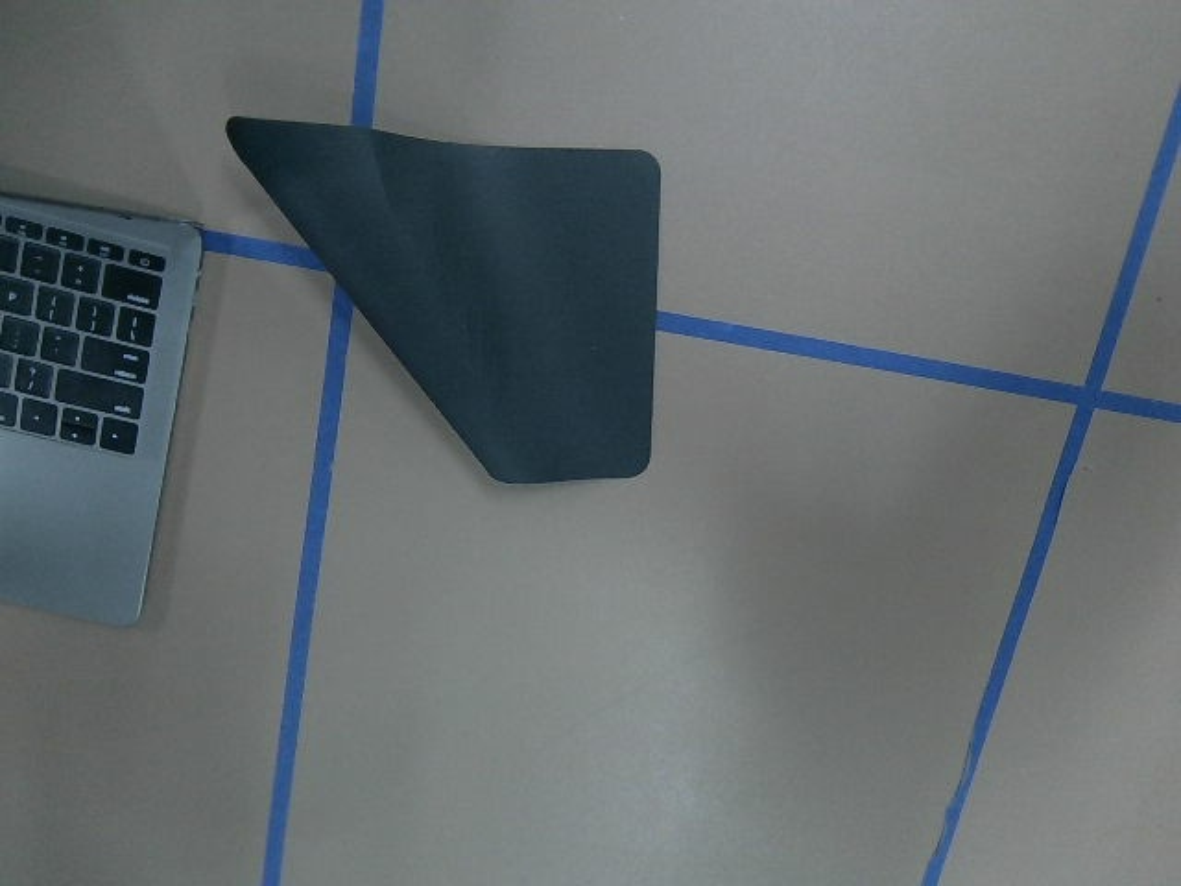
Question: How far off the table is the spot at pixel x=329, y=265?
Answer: Around 0.017 m

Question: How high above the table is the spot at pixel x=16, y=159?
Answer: Around 0.000 m

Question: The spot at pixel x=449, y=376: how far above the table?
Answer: Around 0.015 m

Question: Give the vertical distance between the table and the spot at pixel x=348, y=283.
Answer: Around 0.018 m

